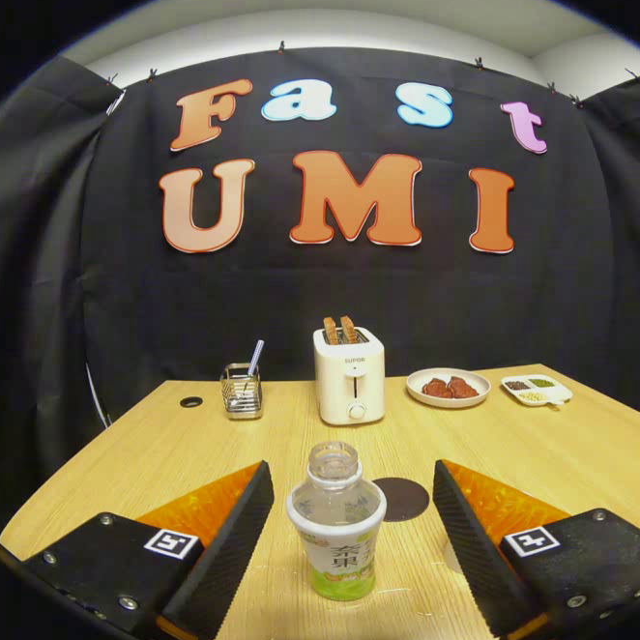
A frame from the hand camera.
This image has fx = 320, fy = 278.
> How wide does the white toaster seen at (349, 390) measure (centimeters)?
10.7 centimeters.
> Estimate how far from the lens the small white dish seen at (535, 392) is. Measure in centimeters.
61.0 centimeters.
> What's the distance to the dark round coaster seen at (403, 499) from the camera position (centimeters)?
34.5 centimeters.
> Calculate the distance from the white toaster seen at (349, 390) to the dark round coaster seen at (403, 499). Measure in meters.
0.219 meters.
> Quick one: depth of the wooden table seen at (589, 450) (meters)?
0.381 meters.
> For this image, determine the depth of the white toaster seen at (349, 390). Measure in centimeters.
50.2 centimeters.
